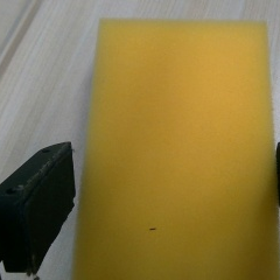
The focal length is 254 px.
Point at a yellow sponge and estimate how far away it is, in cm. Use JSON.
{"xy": [177, 152], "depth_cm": 9.0}
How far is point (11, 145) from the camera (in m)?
0.129
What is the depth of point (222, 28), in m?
0.101
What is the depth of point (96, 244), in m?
0.084
